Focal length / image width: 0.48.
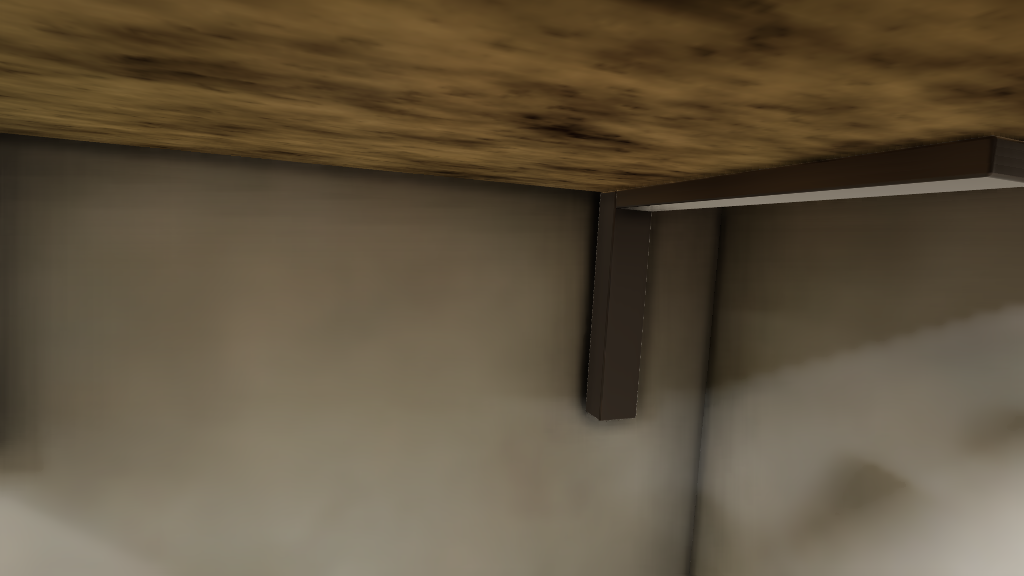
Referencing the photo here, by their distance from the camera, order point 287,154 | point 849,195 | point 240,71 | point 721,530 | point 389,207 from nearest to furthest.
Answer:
point 240,71 → point 849,195 → point 287,154 → point 389,207 → point 721,530

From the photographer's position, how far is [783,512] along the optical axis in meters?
0.23

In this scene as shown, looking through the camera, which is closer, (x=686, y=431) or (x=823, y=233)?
(x=823, y=233)

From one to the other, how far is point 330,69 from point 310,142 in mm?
73

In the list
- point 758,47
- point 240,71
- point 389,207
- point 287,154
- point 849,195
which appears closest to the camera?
point 758,47

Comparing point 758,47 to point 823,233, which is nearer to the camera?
point 758,47

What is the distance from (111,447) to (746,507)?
0.886 feet

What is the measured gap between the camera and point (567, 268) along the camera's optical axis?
237 mm

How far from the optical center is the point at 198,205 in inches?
7.22

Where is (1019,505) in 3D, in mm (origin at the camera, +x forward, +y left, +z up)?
(150, -151, -65)

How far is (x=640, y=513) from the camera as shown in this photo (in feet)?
0.88

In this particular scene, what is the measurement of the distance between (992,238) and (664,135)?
12.5 centimetres

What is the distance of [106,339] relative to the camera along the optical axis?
0.18 m

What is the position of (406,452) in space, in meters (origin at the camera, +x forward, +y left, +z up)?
(0.219, 0.046, -0.071)

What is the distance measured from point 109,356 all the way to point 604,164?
0.600ft

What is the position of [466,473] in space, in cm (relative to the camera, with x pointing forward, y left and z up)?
(23.0, 2.1, -8.4)

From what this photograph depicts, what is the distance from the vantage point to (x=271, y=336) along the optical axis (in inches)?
7.72

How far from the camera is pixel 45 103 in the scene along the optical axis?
115 mm

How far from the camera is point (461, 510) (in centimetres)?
23.1

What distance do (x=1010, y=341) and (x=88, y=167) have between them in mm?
300

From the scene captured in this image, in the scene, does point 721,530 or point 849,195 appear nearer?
point 849,195

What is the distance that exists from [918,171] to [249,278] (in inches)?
8.09

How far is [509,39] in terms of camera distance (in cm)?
6.5
